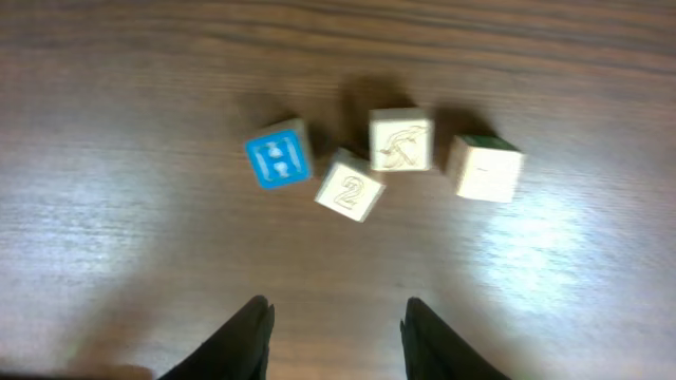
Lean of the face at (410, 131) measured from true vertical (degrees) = 89°
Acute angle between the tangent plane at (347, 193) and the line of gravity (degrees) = 87°
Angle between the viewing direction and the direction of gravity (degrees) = 24°
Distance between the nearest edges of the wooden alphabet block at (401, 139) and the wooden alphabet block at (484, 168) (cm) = 1.2 centimeters
